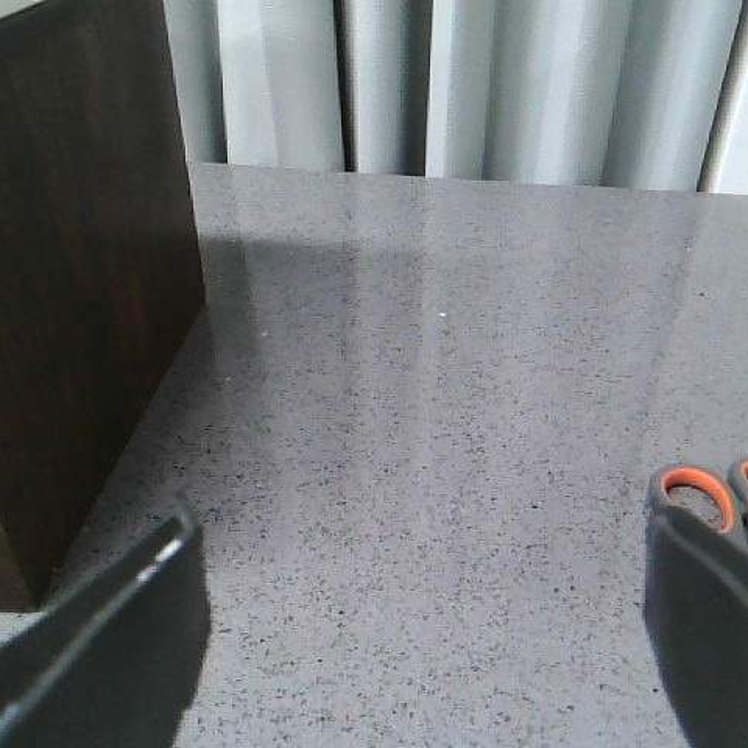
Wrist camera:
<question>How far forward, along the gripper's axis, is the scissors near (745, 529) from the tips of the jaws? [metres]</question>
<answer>0.209 metres</answer>
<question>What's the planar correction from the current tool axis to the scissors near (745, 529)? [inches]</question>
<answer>right 6.0 inches, down 5.2 inches</answer>
